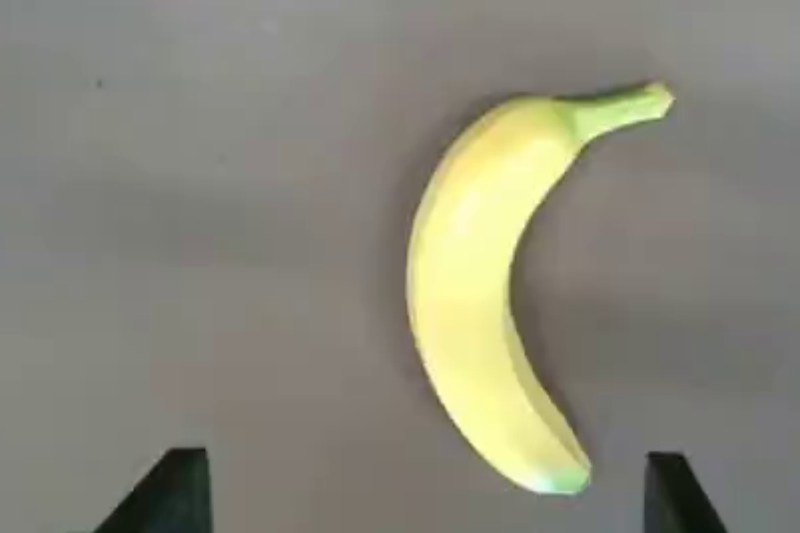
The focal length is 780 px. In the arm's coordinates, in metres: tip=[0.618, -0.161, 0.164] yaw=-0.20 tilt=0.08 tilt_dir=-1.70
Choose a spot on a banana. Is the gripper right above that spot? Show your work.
Banana: at (501, 282)
Spot straight below the gripper: (454, 274)
Gap right in the image ~ 0.018 m
Gap up in the image ~ -0.003 m
Image right, in the arm's axes = (cos(yaw), sin(yaw)) = (cos(-0.20), sin(-0.20)) = (0.980, -0.199)
Image up, in the arm's axes = (-sin(yaw), cos(yaw)) = (0.199, 0.980)
Move = gap right * image right + gap up * image up = 0.018 * (0.980, -0.199) + (-0.003) * (0.199, 0.980) = (0.017, -0.007) m
New position = tip + move = (0.618, -0.161) + (0.017, -0.007) = (0.635, -0.168) m
Length of the move = sqrt(0.017**2 + (-0.007)**2) = 0.018 m
Lined up (within 0.02 m)? 0.018 < 0.02, so yes
